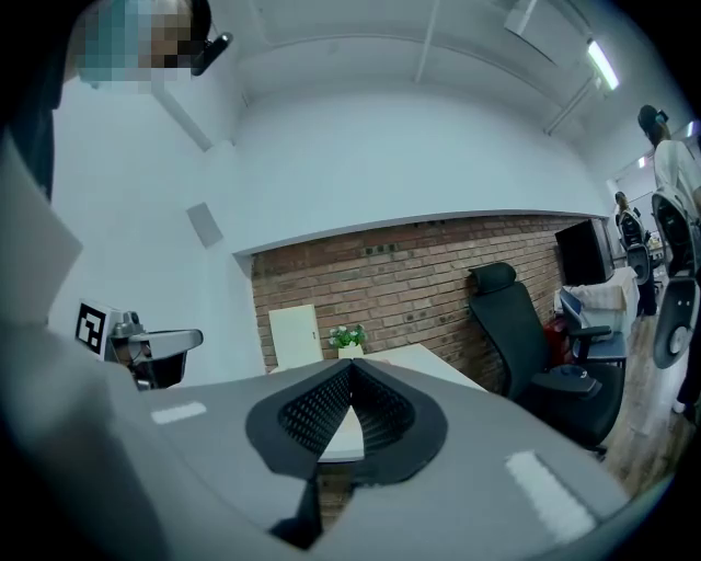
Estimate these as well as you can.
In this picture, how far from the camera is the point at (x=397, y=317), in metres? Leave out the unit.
0.872
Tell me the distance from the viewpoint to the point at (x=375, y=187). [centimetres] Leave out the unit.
83.2
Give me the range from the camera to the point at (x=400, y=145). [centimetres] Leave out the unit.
87.9
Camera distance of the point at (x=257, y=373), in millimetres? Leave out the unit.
778
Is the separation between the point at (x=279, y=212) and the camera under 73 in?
yes
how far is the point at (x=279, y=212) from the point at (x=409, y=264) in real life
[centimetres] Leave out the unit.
77.4
